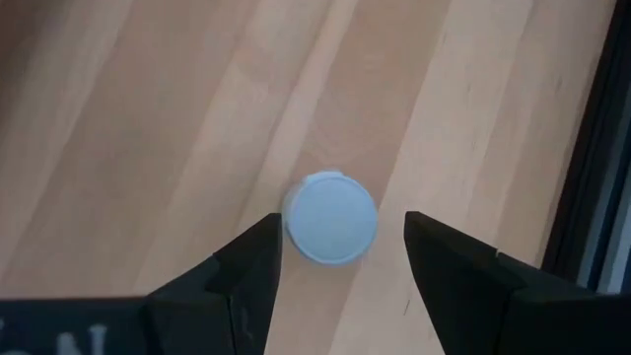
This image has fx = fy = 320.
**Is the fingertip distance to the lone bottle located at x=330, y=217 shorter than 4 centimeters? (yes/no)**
yes

